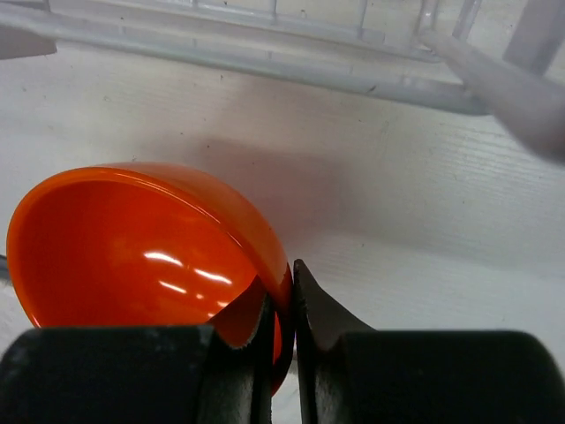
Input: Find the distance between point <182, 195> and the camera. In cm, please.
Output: 9.5
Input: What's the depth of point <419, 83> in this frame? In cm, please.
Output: 14.0
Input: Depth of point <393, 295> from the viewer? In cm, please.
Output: 19.3
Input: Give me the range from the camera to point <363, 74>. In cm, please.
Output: 14.4
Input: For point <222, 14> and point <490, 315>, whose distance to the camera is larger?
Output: point <490, 315>
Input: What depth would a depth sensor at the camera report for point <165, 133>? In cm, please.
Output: 18.3
